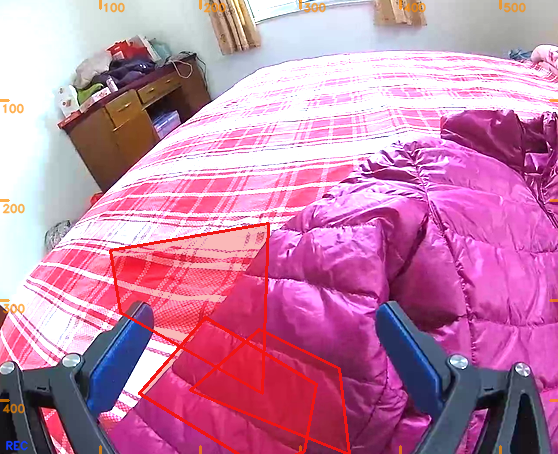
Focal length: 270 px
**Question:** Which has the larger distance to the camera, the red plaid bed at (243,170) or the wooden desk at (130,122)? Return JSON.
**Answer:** {"answer": "wooden desk"}

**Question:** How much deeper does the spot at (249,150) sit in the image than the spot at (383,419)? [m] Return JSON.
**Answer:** {"answer_m": 0.334}

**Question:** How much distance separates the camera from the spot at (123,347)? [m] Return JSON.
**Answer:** {"answer_m": 0.078}

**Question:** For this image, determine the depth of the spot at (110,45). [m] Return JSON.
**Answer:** {"answer_m": 1.576}

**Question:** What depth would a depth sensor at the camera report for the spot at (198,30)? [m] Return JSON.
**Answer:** {"answer_m": 1.801}

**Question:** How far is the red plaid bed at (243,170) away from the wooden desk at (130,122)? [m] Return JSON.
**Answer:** {"answer_m": 1.500}

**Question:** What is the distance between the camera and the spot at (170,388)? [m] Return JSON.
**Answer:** {"answer_m": 0.152}

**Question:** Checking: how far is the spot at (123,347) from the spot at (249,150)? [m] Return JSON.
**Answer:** {"answer_m": 0.394}

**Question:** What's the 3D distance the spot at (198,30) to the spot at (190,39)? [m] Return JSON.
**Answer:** {"answer_m": 0.121}

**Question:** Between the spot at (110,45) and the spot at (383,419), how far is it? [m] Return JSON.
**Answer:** {"answer_m": 2.691}

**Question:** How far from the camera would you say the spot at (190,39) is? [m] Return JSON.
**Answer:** {"answer_m": 1.871}

